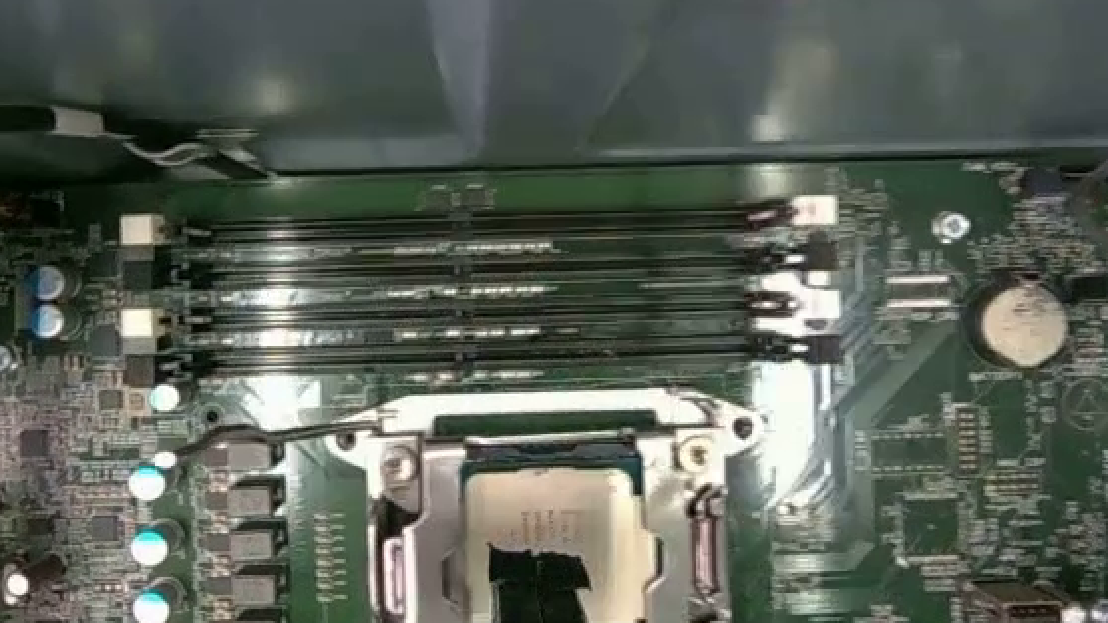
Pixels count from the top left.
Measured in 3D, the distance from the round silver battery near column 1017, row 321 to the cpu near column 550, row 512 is five inches.
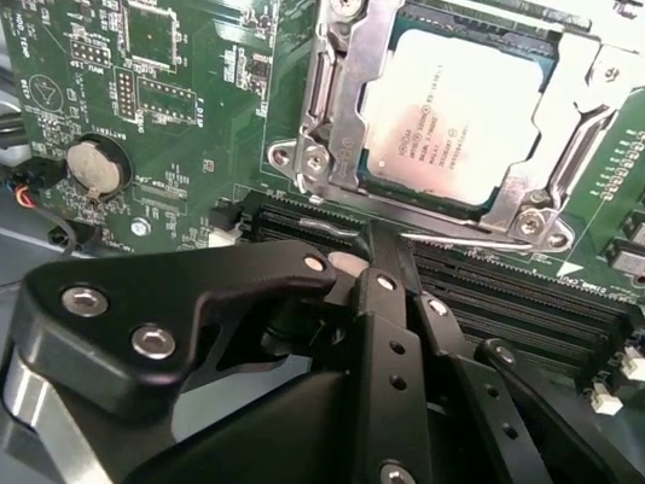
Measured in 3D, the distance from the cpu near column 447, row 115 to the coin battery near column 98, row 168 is five inches.
